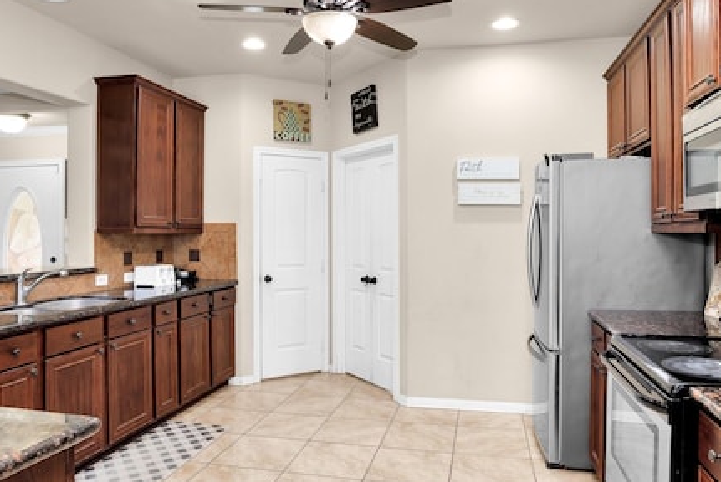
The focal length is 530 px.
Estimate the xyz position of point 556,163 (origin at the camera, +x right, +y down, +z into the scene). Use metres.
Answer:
(1.11, -0.44, 2.99)

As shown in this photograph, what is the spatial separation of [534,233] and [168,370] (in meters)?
2.64

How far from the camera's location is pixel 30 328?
8.62ft

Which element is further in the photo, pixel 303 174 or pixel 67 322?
pixel 303 174

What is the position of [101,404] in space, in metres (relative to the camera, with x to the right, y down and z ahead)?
(-1.50, 0.94, 3.12)

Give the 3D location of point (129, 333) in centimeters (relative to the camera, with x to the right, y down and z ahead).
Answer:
(-145, 59, 340)

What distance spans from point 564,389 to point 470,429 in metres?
0.88

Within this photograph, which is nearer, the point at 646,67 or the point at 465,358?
the point at 646,67

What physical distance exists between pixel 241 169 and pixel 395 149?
4.60ft

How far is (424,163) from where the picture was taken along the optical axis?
13.3 feet

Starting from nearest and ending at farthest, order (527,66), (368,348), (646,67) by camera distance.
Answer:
(646,67) < (527,66) < (368,348)

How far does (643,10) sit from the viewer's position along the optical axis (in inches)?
131

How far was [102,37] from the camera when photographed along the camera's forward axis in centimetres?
385

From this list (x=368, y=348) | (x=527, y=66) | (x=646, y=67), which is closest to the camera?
(x=646, y=67)

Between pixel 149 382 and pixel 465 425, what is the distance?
215cm

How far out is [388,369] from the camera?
450cm

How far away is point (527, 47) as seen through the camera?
390 centimetres

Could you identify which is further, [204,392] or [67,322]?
[204,392]

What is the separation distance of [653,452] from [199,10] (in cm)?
331

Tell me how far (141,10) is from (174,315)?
203 cm

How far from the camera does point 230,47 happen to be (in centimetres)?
403

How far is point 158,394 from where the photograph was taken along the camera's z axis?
3.66 m

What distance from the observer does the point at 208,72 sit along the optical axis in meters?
4.69
